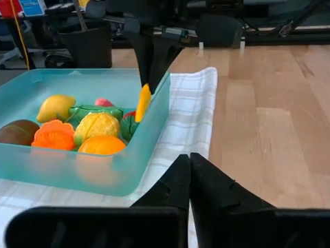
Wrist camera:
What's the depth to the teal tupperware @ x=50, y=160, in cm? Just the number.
21.5
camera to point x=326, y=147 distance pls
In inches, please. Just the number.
10.3
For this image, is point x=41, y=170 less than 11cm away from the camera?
No
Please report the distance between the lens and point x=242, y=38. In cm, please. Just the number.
56.0
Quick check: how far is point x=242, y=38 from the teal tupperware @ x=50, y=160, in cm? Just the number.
52.7
